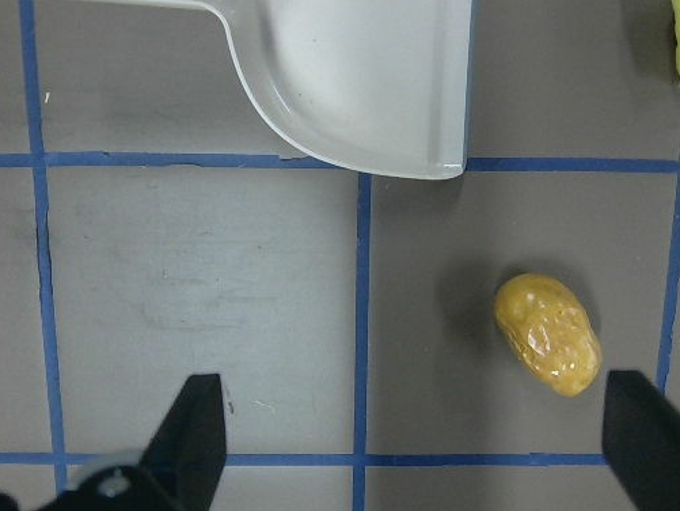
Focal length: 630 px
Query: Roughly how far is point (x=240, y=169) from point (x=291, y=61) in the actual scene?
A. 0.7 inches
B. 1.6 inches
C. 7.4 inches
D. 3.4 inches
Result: D. 3.4 inches
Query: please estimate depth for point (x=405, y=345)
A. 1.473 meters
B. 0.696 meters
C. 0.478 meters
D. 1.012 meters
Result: C. 0.478 meters
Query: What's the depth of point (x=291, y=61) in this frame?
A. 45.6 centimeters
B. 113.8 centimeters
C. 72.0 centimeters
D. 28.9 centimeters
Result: A. 45.6 centimeters
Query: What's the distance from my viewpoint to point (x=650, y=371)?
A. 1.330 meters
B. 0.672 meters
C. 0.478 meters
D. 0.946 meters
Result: C. 0.478 meters
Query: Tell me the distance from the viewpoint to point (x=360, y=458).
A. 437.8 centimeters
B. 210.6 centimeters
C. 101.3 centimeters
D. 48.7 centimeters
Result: D. 48.7 centimeters
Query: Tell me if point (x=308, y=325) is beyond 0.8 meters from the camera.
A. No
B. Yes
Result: A. No
